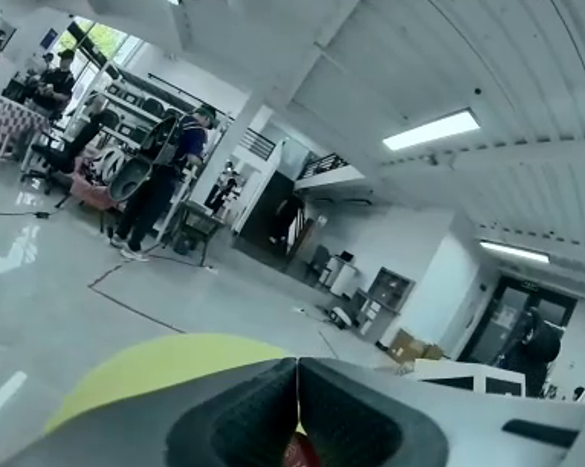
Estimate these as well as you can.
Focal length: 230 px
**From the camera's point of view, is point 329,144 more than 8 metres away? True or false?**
false

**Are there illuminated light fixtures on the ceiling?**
Yes, illuminated light fixtures are mounted on the ceiling.

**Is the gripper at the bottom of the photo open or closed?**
It appears closed.

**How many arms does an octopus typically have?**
An octopus typically has eight arms.

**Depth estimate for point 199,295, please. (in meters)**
2.04 metres

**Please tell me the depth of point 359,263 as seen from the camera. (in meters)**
4.91 metres

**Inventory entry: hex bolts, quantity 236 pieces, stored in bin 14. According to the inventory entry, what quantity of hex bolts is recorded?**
The recorded quantity of hex bolts is 236 pieces.

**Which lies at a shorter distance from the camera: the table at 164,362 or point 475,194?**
the table at 164,362

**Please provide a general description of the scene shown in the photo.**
The photo shows a tilted view of a spacious indoor workspace with a pale, glossy floor, white walls and a corrugated ceiling. Several people are present, some of them near shelving and cluttered work surfaces on the left. Cardboard boxes and assorted equipment stand along the far side of the room.

